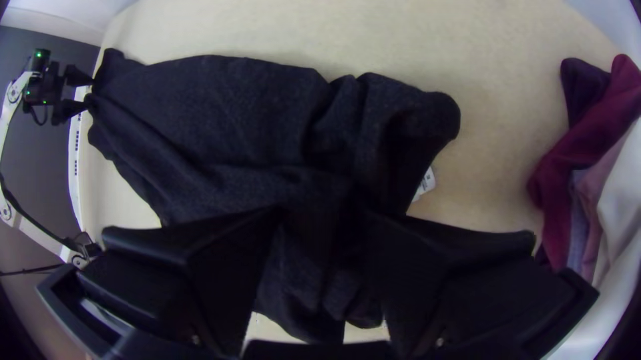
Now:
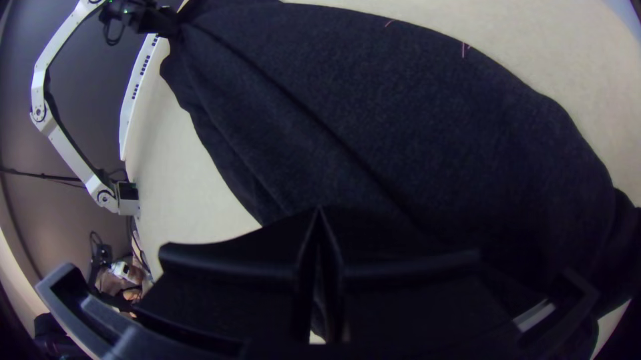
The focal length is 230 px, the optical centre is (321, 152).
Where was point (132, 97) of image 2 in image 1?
[75, 173]
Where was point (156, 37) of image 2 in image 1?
[80, 112]
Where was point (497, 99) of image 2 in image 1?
[215, 79]
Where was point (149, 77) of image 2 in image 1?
[82, 149]
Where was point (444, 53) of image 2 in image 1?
[194, 69]
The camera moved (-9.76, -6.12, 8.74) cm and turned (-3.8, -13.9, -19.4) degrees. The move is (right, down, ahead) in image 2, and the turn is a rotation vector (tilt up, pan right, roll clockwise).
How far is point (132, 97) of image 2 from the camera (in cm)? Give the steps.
Same point in image 1: (75, 173)
Lens distortion: too large to triangulate
Depth: about 79.7 cm
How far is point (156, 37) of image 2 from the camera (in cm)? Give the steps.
Same point in image 1: (80, 112)
Lens distortion: too large to triangulate
Depth: about 72.5 cm
